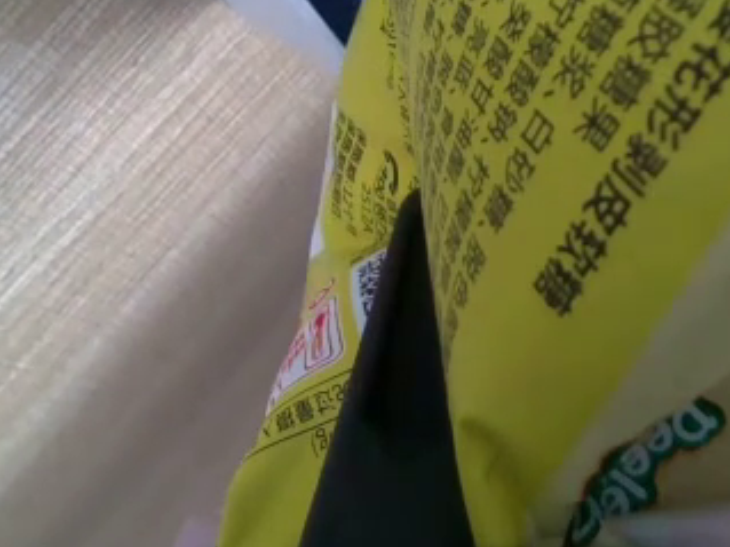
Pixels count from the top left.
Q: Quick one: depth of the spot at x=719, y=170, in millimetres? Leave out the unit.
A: 53
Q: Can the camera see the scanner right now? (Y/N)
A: N
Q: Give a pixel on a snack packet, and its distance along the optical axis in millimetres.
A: x=689, y=186, 54mm
